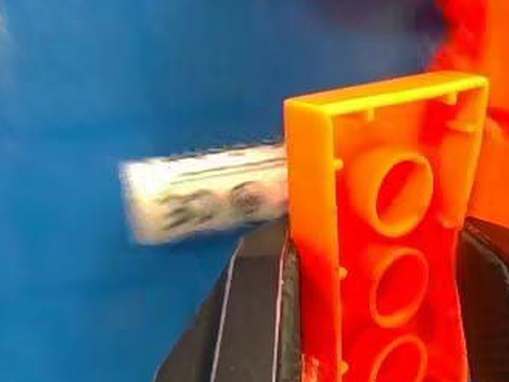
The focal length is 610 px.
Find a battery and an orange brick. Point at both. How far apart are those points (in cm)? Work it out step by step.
Battery: at (204, 198), depth ≈ 12.2 cm
Orange brick: at (386, 285), depth ≈ 9.4 cm
Offset in the image plane ≈ 3.4 cm
Depth offset = 12.2 − 9.4 = 2.8 cm
Total distance = √(offset in the image plane² + depth offset²) = √(3.4² + 2.8²) = 4.4 cm
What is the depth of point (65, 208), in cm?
12.5
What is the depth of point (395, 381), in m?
0.10
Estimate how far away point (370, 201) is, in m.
0.08
